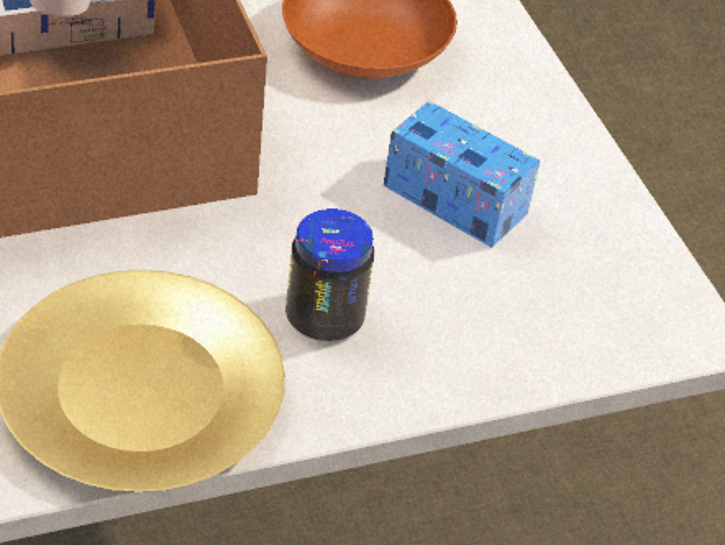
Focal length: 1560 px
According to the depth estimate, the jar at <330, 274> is 1.34m from the camera.
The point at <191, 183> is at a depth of 1.48m.
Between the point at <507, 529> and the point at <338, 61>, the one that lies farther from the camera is the point at <507, 529>.
